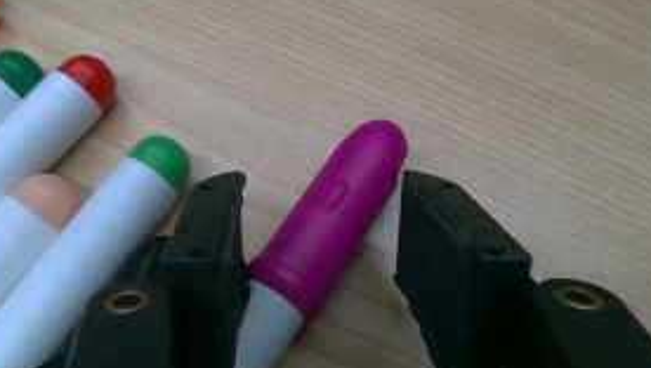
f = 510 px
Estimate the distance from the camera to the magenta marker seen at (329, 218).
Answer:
4.3 inches
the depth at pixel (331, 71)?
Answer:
5.5 inches
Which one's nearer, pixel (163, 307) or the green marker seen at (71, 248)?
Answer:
pixel (163, 307)
